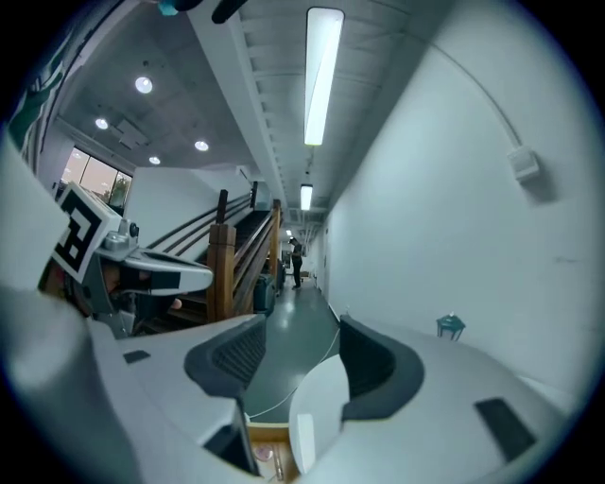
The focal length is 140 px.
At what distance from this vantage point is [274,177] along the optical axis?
2.246 m

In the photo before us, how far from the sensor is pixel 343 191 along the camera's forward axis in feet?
7.425

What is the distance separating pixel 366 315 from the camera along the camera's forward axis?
4.042 feet

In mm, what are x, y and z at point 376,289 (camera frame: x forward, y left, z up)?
(1097, -622, -380)

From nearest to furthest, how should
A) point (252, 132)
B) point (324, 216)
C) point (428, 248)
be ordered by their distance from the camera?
point (428, 248) < point (252, 132) < point (324, 216)

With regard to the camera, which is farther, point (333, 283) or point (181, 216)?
point (333, 283)

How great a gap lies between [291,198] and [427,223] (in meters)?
3.311

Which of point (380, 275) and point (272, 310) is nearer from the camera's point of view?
point (380, 275)

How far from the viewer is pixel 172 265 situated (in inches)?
4.90

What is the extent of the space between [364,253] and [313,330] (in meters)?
1.430

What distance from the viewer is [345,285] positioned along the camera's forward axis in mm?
1971

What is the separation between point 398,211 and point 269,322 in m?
2.311

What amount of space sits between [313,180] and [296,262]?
236.1 cm

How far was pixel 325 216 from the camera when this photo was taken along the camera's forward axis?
3.981 metres

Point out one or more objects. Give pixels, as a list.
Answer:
- drawer (261, 439)

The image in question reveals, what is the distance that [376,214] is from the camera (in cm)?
116.3

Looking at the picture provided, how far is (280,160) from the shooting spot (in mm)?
2065

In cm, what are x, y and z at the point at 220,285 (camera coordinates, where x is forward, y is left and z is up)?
(97.7, 62.3, -30.6)
